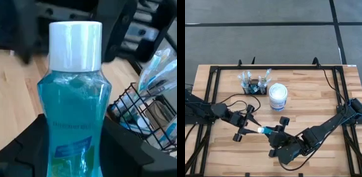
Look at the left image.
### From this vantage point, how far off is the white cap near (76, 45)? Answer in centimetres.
Along the camera's viewing axis, the white cap near (76, 45) is 9 cm out.

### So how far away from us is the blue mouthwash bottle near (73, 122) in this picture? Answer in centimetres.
From the lens, the blue mouthwash bottle near (73, 122) is about 9 cm away.

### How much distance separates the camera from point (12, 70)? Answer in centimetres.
The camera sees point (12, 70) at a depth of 47 cm.

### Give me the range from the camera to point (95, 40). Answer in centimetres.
The depth of point (95, 40) is 9 cm.

